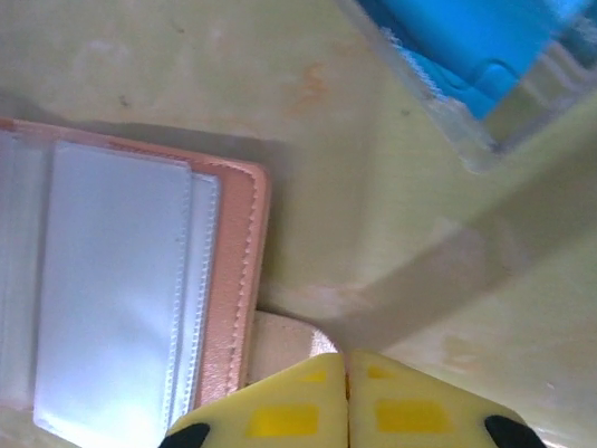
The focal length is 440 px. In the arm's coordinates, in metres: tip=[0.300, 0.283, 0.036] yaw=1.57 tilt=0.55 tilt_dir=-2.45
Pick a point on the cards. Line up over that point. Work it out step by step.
Cards: at (480, 11)
Spot straight below the gripper: (377, 337)
Error right in the image ≈ 0.030 m
Error up in the image ≈ 0.068 m
Image right, in the arm's axes = (cos(yaw), sin(yaw)) = (cos(1.57), sin(1.57)) = (0.001, 1.000)
Image up, in the arm's axes = (-sin(yaw), cos(yaw)) = (-1.000, 0.001)
Move = error right * image right + error up * image up = 0.030 * (0.001, 1.000) + 0.068 * (-1.000, 0.001) = (-0.068, 0.030) m
Goal = tip + move = (0.300, 0.283) + (-0.068, 0.030) = (0.232, 0.313) m
Length of the move = sqrt((-0.068)^2 + 0.030^2) = 0.074 m
Lined up already (within 0.02 m)? 0.074 >= 0.02, so no
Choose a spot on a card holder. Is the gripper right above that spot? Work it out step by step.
Card holder: at (123, 279)
Spot straight below the gripper: (377, 337)
Error right in the image ≈ -0.074 m
Error up in the image ≈ 0.013 m
Image right, in the arm's axes = (cos(yaw), sin(yaw)) = (cos(1.57), sin(1.57)) = (0.001, 1.000)
Image up, in the arm's axes = (-sin(yaw), cos(yaw)) = (-1.000, 0.001)
Move = error right * image right + error up * image up = -0.074 * (0.001, 1.000) + 0.013 * (-1.000, 0.001) = (-0.013, -0.074) m
Goal = tip + move = (0.300, 0.283) + (-0.013, -0.074) = (0.287, 0.209) m
Length of the move = sqrt((-0.013)^2 + (-0.074)^2) = 0.075 m
Lined up (within 0.02 m)? 0.075 >= 0.02, so no
